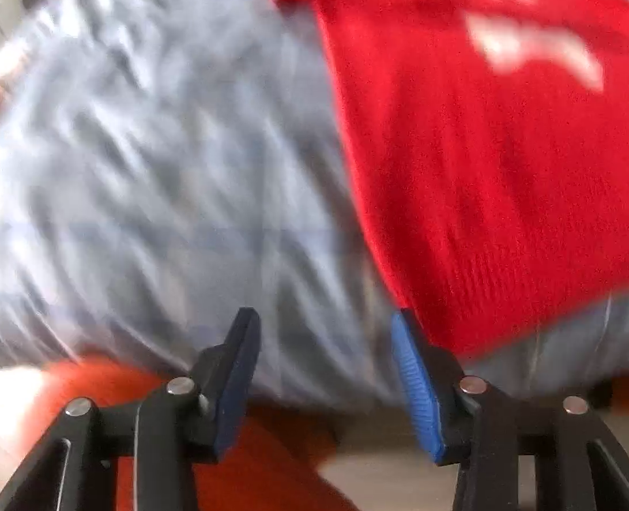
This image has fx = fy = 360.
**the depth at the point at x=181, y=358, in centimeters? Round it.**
~15 centimeters

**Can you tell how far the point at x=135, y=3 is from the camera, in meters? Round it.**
~0.35 meters

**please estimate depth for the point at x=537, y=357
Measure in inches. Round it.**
~5 inches

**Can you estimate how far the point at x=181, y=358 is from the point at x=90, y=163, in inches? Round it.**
~6 inches

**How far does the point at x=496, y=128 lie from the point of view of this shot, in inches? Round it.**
~6 inches

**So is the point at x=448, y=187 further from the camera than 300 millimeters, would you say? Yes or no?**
no

